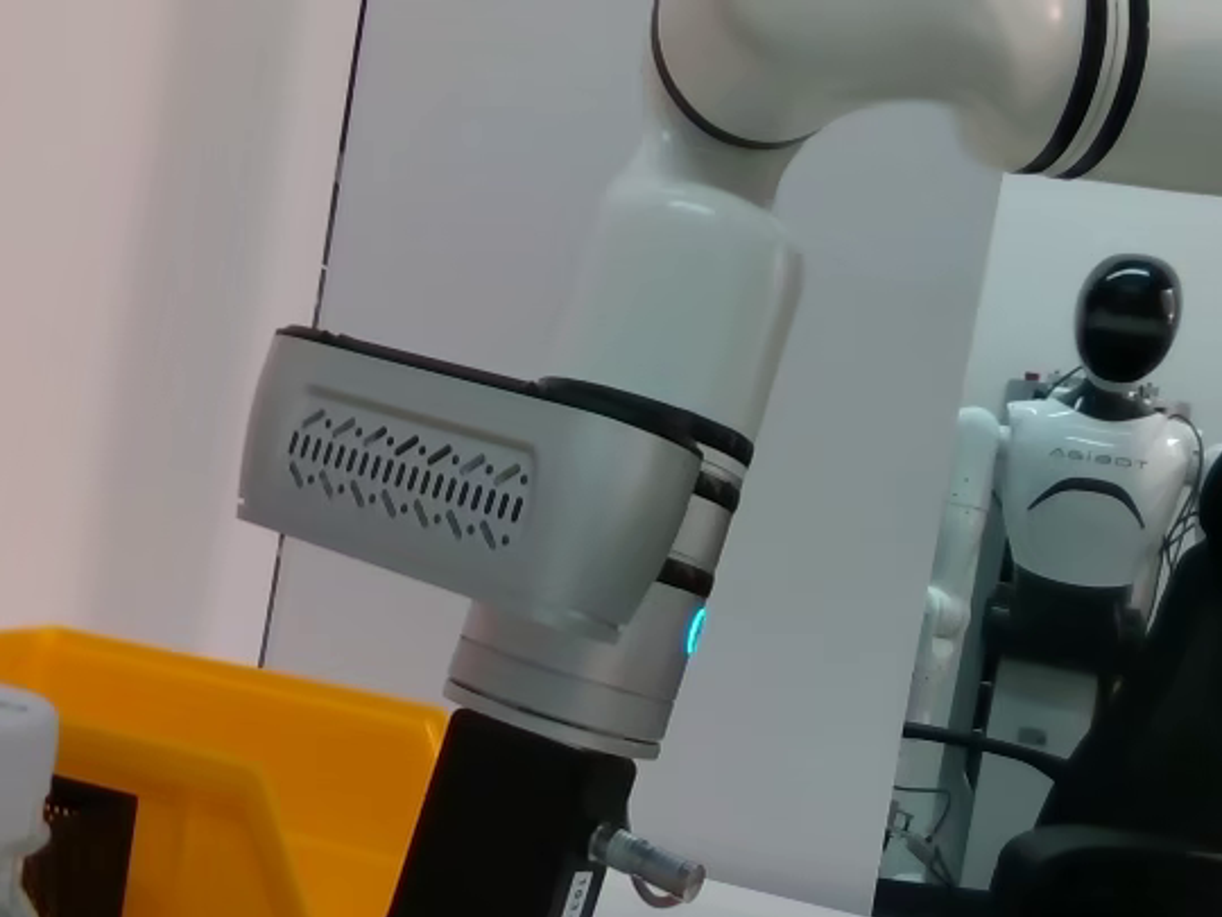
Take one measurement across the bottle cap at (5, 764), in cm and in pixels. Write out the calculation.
Real size ≈ 2.4 cm
Edges: (5, 687), (5, 850)
Size in the image = 850 - 687 = 163 px
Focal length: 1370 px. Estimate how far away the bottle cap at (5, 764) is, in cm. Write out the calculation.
Distance from the camera = focal length * real size / size in the image = 1370 * 2.4 / 163 = 20.2 cm
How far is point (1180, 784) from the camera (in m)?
1.730
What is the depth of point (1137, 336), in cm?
207.2
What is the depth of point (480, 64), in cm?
83.2
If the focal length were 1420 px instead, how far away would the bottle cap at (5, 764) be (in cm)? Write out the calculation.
Distance from the camera = focal length * real size / size in the image = 1420 * 2.4 / 163 = 20.9 cm
